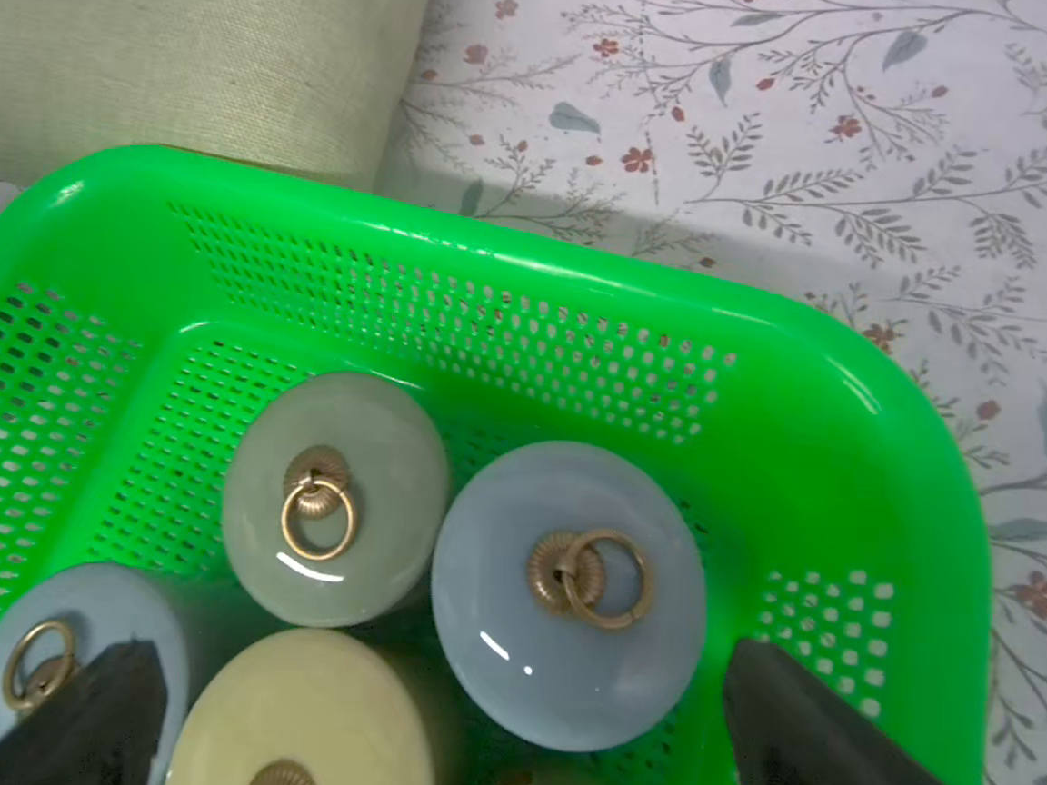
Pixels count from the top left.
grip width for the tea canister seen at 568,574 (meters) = 0.079
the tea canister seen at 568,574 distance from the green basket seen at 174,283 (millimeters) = 249
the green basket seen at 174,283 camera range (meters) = 0.321
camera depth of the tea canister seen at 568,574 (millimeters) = 168
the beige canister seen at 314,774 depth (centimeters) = 16.8
